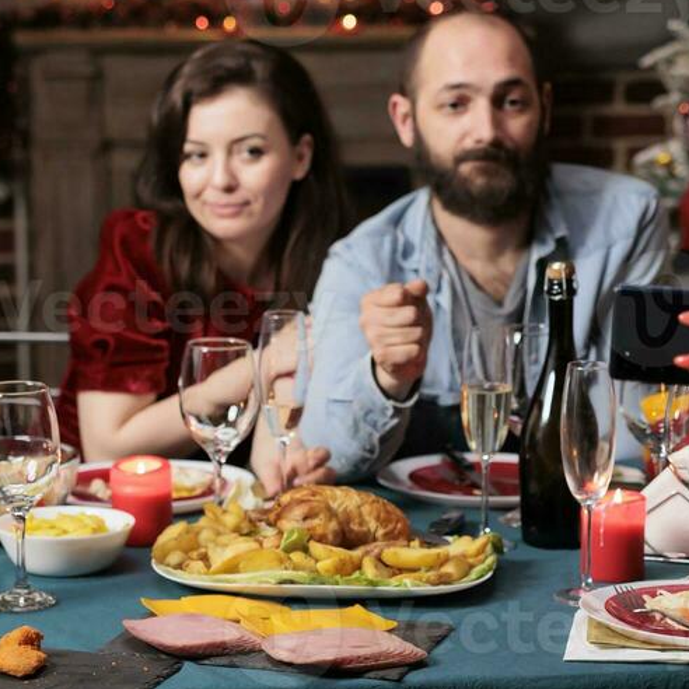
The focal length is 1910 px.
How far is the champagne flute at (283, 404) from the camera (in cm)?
217.8
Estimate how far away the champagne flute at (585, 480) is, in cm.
187.5
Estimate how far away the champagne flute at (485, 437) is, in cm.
212.7
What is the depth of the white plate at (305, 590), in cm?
189.8
